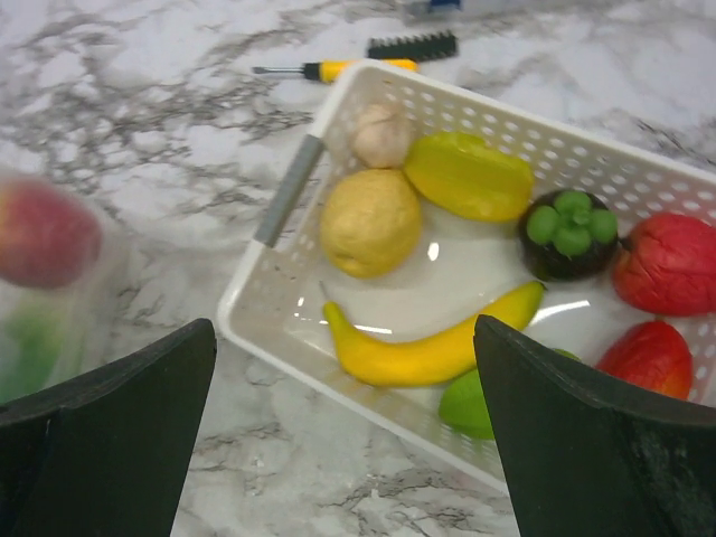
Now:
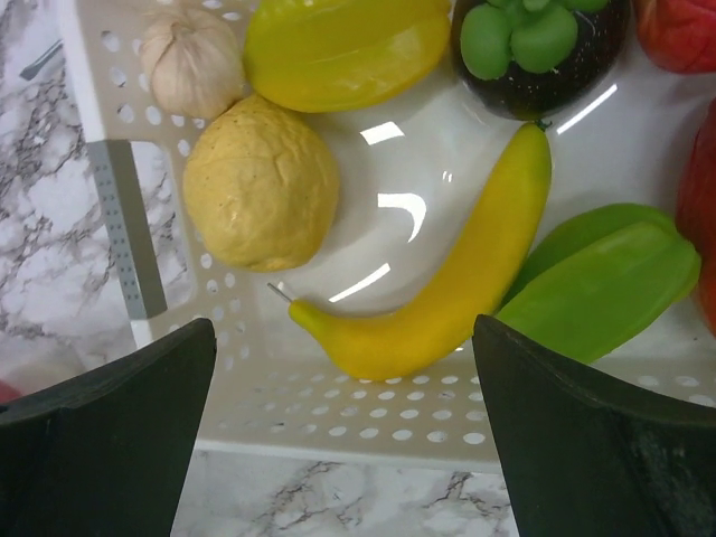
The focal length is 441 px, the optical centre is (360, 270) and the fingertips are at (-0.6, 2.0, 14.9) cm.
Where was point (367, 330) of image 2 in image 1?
[376, 342]
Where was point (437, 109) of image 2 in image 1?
[488, 247]
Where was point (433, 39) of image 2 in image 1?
[515, 207]
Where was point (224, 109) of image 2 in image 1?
[382, 167]
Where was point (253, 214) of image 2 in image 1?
[372, 228]
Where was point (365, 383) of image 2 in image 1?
[350, 377]
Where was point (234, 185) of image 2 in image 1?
[373, 206]
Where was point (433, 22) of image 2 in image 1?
[519, 199]
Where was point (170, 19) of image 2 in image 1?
[392, 109]
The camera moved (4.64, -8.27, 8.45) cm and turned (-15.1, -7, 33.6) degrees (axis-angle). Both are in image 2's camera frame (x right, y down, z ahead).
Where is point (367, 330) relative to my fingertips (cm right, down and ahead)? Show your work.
In image 1: (376, 342)
Lens distortion: small
With the camera's turn undone = (376, 342) rotated by (15.1, 7, -33.6) degrees = (432, 195)
Parallax in y = 195 − 330 = -135 px
Pixels from centre = 195 − 270 = -75 px
Depth = (focal length × move down − pixels from centre × move ahead) ÷ parallax = (441 × (-8.27) − (-75) × 8.45) ÷ (-135) = (-3647.07 − (-633.75)) ÷ (-135) = -3013.32 ÷ (-135) = 22.3 cm
Right of the camera = (x − centre x) × depth ÷ focal length = (367 − 360) × 22.3 ÷ 441 = 0.4 cm
Down from the camera = (y − centre y) × depth ÷ focal length = (330 − 270) × 22.3 ÷ 441 = 3.0 cm
From the fingertips = (right, down, depth) − fingertips = (0.4, 3.0, 22.3) − (-0.6, 2.0, 14.9) = (1.0, 1.0, 7.4) cm
Between the fingers? no
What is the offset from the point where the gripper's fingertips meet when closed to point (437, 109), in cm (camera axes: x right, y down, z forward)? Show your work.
In image 1: (488, 247)
Lens distortion: small
With the camera's turn undone = (488, 247) rotated by (15.1, 7, -33.6) degrees = (483, 35)
Parallax in y = 35 − 109 = -74 px
Pixels from centre = 35 − 270 = -235 px
Depth = (focal length × move down − pixels from centre × move ahead) ÷ parallax = (441 × (-8.27) − (-235) × 8.45) ÷ (-74) = (-3647.07 − (-1985.75)) ÷ (-74) = -1661.32 ÷ (-74) = 22.5 cm
Right of the camera = (x − centre x) × depth ÷ focal length = (437 − 360) × 22.5 ÷ 441 = 3.9 cm
Down from the camera = (y − centre y) × depth ÷ focal length = (109 − 270) × 22.5 ÷ 441 = -8.2 cm
From the fingertips = (right, down, depth) − fingertips = (3.9, -8.2, 22.5) − (-0.6, 2.0, 14.9) = (4.5, -10.2, 7.6) cm
Between the fingers? no
